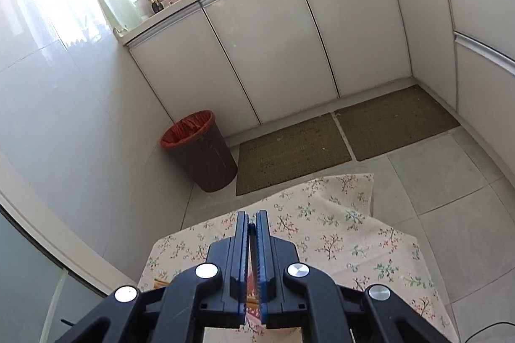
Prompt: Looking at the picture, what's the actual width of the brown bin, in cm? Reply in plain English.
Response: That'd be about 22.2 cm.

Prompt: Estimate the distance from the camera to the brown bin. In cm, please. Reply in plain English.
Response: The depth is 100.0 cm.

Prompt: Roughly how long would you say the brown bin is, in cm? Reply in plain English.
Response: I'd say 37.1 cm.

